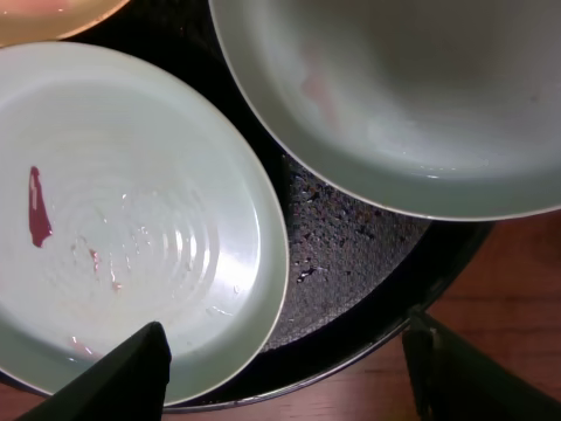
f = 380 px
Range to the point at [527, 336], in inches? 8 in
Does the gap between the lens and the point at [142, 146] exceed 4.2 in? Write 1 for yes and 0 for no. 1
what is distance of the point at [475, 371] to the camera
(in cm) 7 cm
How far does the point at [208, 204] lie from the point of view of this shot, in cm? 18 cm
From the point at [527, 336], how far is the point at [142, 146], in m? 0.22 m
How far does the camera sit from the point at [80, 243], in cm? 19 cm
